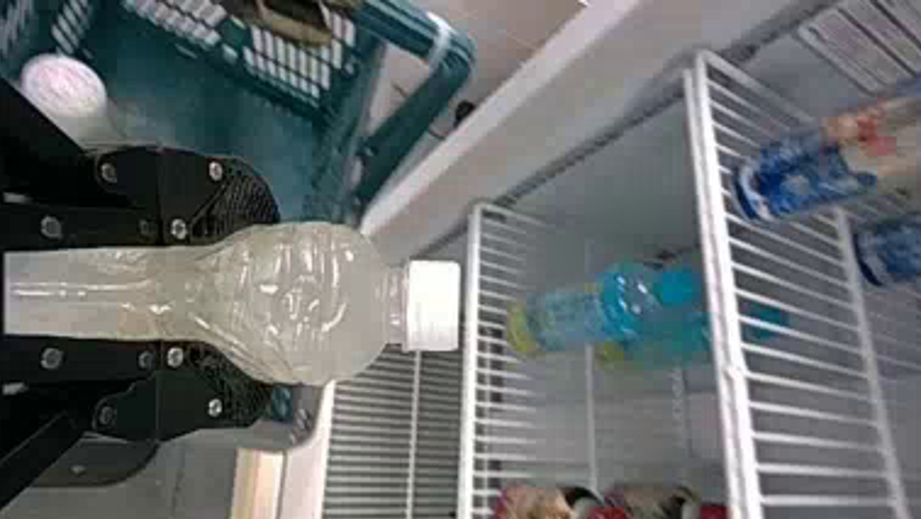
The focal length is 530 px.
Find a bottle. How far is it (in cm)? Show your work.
Pixel: (288, 296)
Endpoints: (232, 235), (232, 361)
Size in pixels = 361 - 235 = 126 px
Actual size ≈ 3.5 cm
Distance from the camera = focal length · actual size / size in pixels = 530 · 3.5 / 126 = 14.7 cm
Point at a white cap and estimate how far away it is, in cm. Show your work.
Pixel: (432, 276)
Endpoints: (432, 261), (432, 349)
Size in pixels = 349 - 261 = 88 px
Actual size ≈ 2.7 cm
Distance from the camera = focal length · actual size / size in pixels = 530 · 2.7 / 88 = 16.3 cm
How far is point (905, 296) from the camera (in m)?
0.491
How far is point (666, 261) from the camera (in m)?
0.738
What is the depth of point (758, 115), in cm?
39.6
